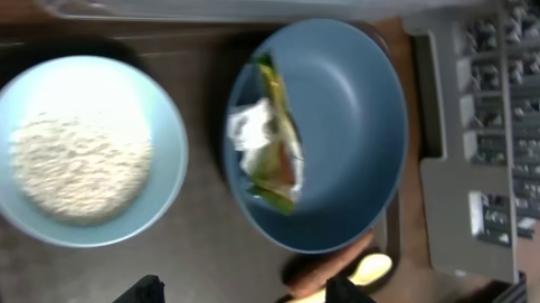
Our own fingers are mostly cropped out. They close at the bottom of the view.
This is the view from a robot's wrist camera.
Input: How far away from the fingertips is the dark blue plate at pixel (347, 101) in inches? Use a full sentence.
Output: Measured at the fingertips, my distance to the dark blue plate is 12.3 inches.
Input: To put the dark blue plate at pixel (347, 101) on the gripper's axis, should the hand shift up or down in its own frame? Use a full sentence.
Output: For pointing at the dark blue plate at pixel (347, 101), the required vertical shift in the gripper's own frame is down.
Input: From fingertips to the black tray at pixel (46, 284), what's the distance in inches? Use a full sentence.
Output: The separation between the fingertips and the black tray measures 8.9 inches.
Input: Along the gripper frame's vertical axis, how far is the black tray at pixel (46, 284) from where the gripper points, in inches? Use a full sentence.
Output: The up/down move of the end effector in its own frame that lines it up with the black tray at pixel (46, 284) is 4.8 inches down.
